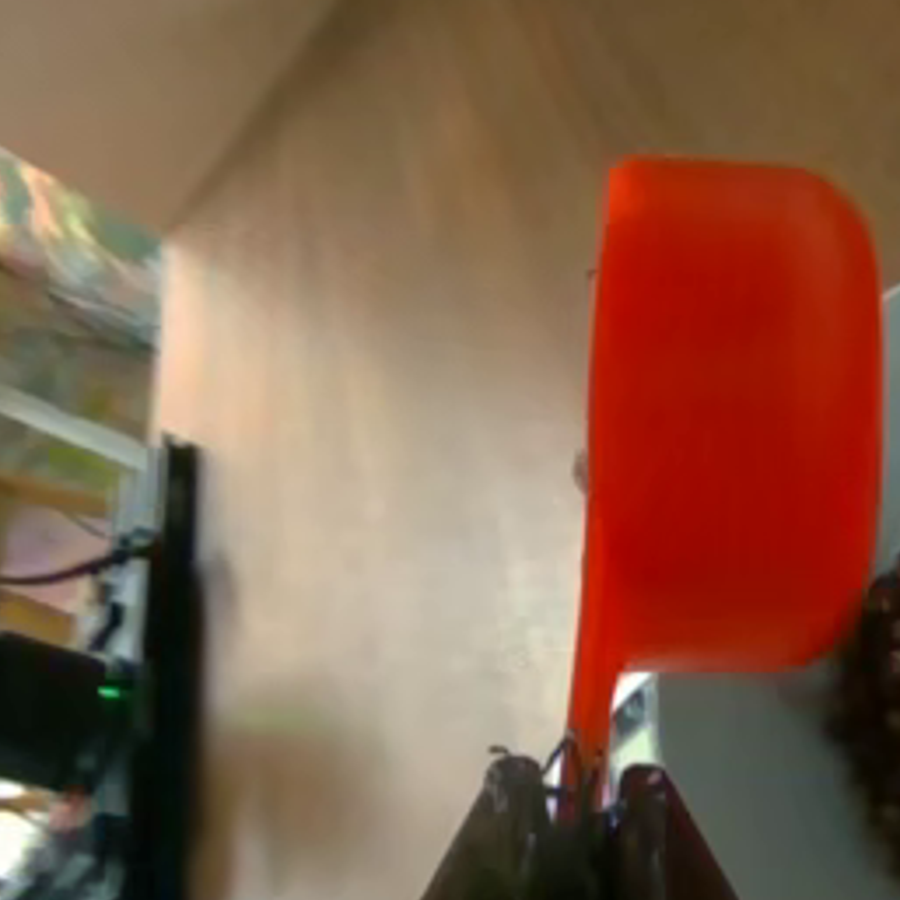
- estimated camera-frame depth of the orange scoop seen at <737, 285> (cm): 10
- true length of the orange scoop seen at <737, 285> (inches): 2
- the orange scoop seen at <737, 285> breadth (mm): 25
